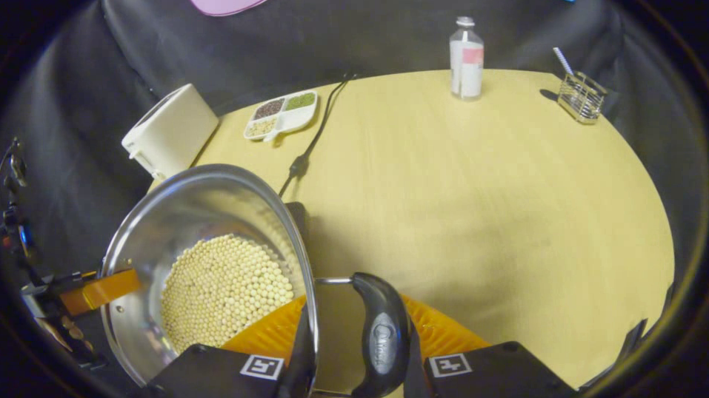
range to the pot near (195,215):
0.20m
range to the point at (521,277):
0.20m
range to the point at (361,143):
0.37m
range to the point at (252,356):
0.06m
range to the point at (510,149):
0.31m
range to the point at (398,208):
0.29m
